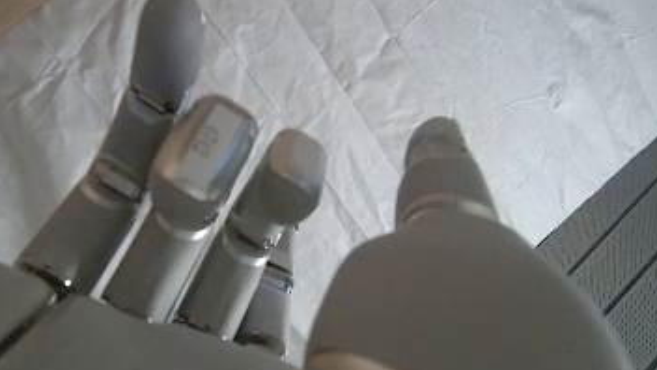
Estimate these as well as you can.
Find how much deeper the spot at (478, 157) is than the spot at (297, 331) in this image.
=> 0.121 m behind.
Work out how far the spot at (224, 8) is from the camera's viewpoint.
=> 0.618 m from the camera.
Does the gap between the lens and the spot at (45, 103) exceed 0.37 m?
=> yes
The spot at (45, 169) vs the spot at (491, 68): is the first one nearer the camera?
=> yes
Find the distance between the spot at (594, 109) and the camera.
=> It's roughly 0.935 m from the lens.
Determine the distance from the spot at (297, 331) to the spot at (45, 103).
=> Around 0.514 m.
